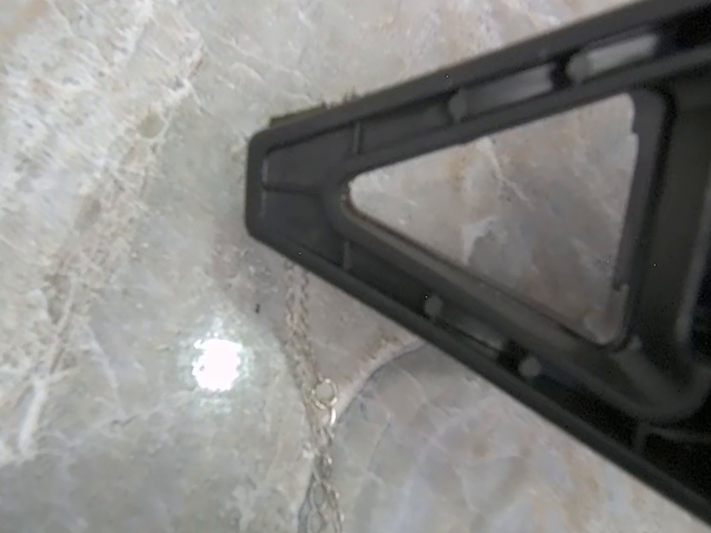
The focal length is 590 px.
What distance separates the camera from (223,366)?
0.339 ft

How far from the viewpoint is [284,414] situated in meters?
0.104

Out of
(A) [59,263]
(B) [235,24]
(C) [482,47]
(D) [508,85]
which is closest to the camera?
(D) [508,85]

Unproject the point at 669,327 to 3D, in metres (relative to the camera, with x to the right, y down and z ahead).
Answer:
(0.042, 0.008, 0.079)

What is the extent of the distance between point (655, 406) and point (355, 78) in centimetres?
8.5

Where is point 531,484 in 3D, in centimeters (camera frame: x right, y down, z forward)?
(3.5, 4.1, 11.6)

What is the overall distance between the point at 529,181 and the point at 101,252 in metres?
0.092

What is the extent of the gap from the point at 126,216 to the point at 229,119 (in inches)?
1.08

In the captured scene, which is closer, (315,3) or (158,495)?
(158,495)

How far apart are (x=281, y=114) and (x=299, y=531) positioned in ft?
0.245

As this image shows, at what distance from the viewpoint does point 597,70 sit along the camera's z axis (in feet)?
0.239

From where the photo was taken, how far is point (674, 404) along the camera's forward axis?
7.5 cm

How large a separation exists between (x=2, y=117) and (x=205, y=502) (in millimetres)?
72

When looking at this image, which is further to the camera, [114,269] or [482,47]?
[482,47]

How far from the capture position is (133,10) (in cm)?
11.5

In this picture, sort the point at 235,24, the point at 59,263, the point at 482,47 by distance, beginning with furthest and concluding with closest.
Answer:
the point at 482,47
the point at 235,24
the point at 59,263

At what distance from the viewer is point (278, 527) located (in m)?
0.099

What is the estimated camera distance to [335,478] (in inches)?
4.10

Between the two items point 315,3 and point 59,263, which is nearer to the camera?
point 59,263

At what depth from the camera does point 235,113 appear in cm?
11.6

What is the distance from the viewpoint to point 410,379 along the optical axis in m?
0.114

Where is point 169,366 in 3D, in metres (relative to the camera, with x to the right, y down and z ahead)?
(-0.032, 0.016, 0.100)

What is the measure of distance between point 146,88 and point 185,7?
0.020 m
